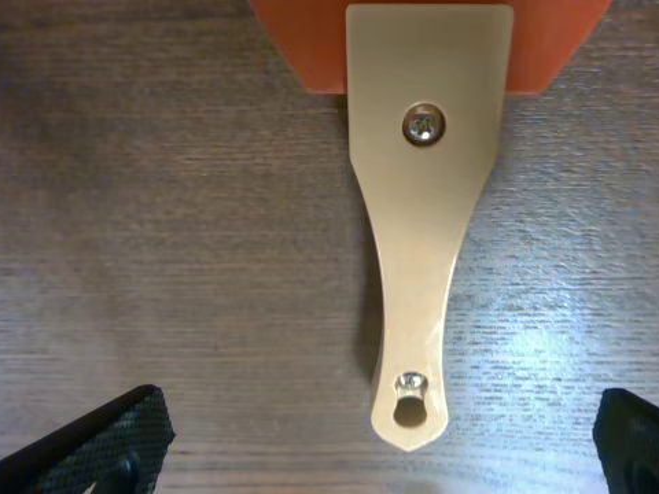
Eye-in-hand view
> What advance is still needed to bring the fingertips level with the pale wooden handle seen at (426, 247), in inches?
1.2 inches
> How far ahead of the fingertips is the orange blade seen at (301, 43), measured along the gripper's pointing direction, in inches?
1.2 inches
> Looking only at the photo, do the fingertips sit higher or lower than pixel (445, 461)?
Higher
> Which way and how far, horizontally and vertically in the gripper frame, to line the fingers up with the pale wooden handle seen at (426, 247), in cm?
Right by 1.2 centimetres and up by 2.4 centimetres
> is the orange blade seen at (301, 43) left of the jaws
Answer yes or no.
Yes
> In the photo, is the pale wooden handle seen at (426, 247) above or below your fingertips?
Above
